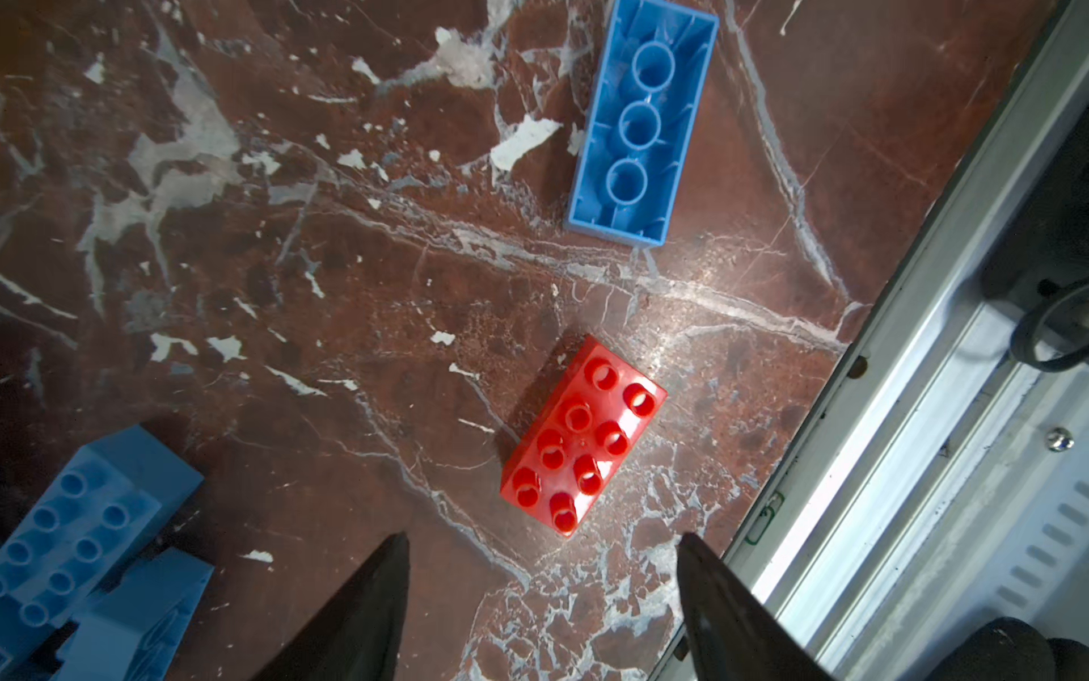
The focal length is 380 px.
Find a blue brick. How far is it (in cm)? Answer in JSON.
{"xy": [122, 644], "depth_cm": 12.9}
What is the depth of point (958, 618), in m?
0.176
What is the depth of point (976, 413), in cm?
16.3
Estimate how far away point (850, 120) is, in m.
0.142
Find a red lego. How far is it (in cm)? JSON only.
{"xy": [603, 405], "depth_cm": 13.6}
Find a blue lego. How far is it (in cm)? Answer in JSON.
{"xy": [655, 55], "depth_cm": 11.9}
